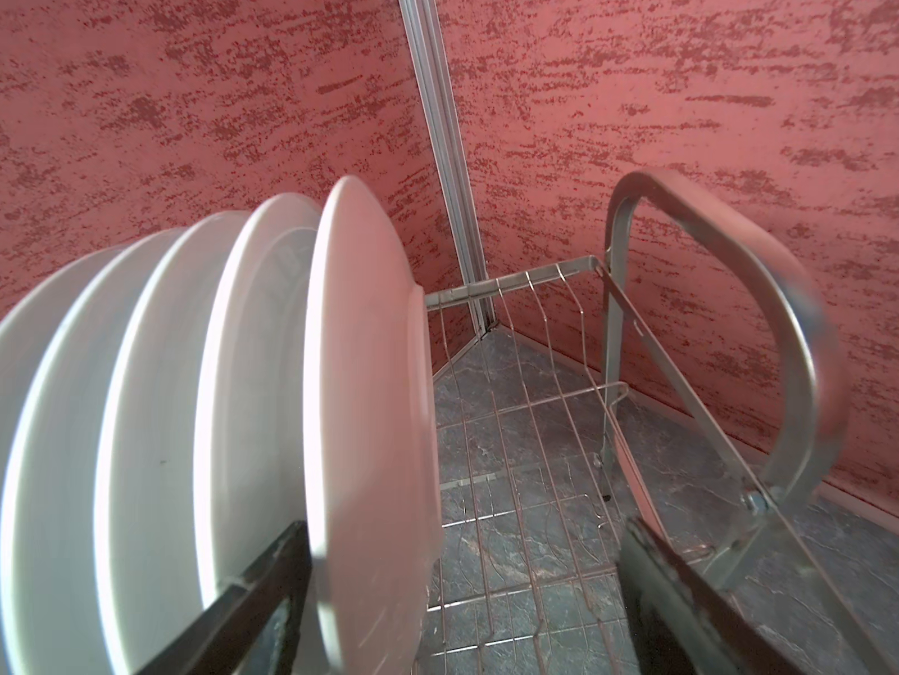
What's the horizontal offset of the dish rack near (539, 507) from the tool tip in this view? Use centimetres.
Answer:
right 10.7
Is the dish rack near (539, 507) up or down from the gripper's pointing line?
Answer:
down
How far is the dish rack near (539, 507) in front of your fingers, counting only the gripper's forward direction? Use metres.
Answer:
0.279
